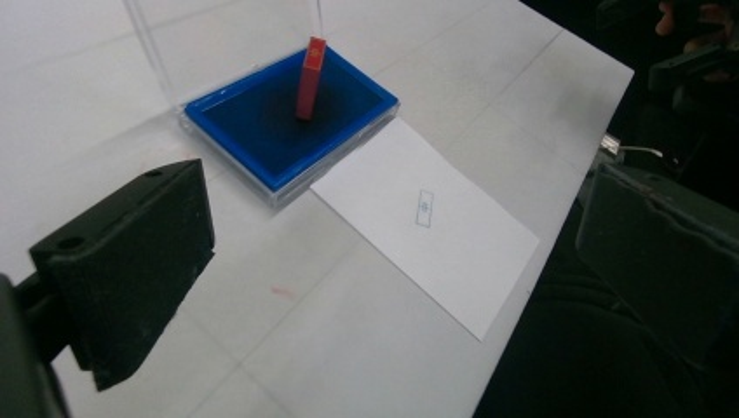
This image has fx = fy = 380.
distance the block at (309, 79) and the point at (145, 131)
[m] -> 0.11
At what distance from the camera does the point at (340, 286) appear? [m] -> 0.22
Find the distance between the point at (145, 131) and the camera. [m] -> 0.24
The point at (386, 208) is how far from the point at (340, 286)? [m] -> 0.07
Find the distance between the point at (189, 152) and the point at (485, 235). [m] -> 0.21
